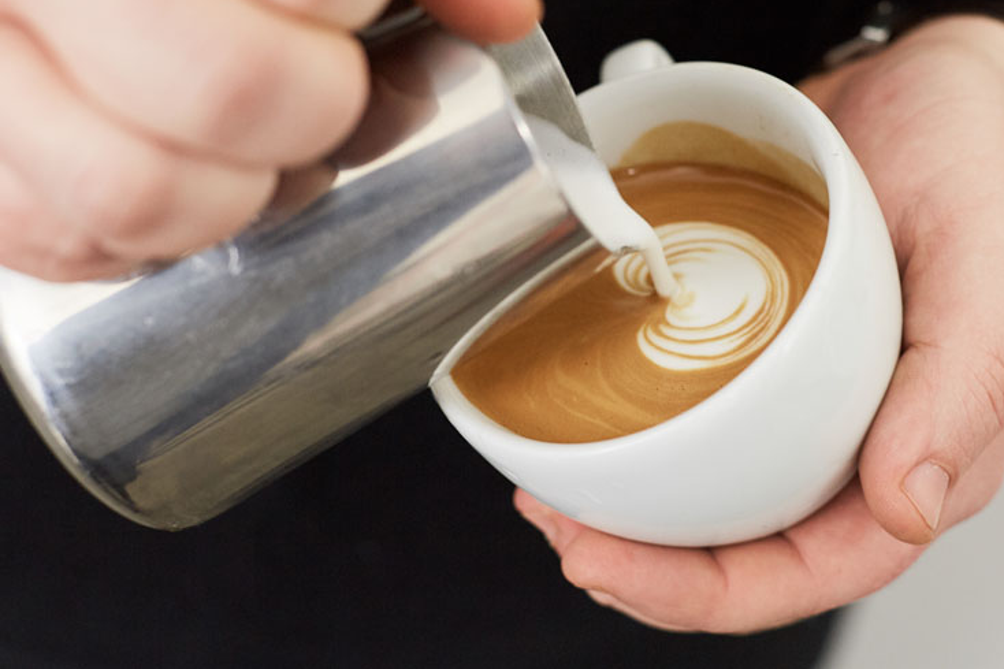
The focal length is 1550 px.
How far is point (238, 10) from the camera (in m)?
0.216
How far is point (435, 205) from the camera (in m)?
0.249
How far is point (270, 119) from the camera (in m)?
0.223
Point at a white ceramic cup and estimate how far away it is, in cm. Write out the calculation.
Location: (777, 391)
Opposite edges: (679, 543), (802, 96)
Size in the image = √((802 − 679)² + (543 − 96)²) = 464 px
True size ≈ 8.5 cm
Distance = focal length × true size ÷ size in the image = 1550 × 8.5 ÷ 464 = 28.4 cm
